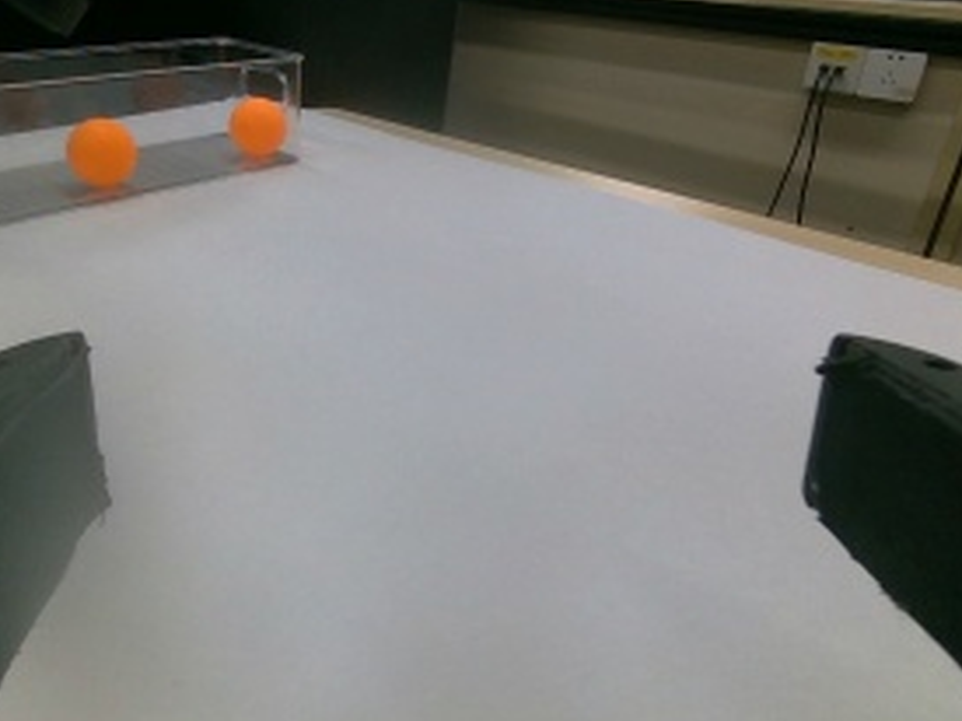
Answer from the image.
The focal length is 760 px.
Input: Suppose a robot must pull the orange ball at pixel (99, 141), not push it, so it ends up further off-centre in the image. Which side of the orange ball should the gripper hold, right or left?
Options: left | right
Output: left
Input: To slide the orange ball toward the centre of the photo, which side of it should you push on, right or left?
Options: right | left
Output: left
